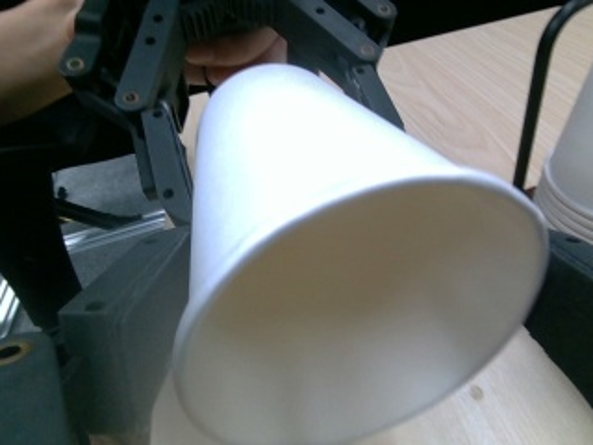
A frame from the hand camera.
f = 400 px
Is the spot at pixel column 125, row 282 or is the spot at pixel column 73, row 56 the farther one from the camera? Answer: spot at pixel column 73, row 56
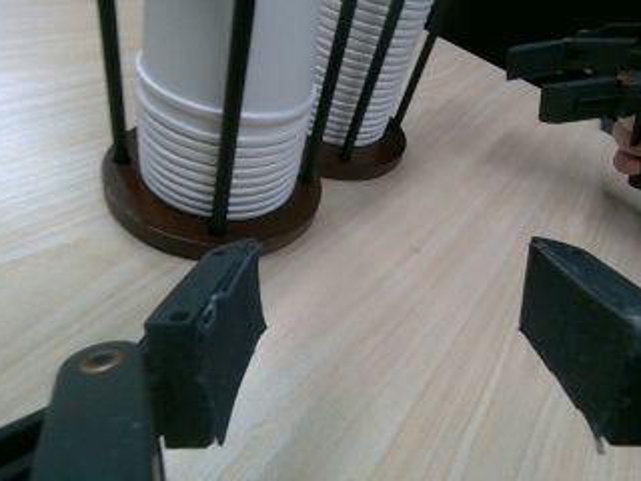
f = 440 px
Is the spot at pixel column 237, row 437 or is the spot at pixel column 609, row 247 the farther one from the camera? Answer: spot at pixel column 609, row 247
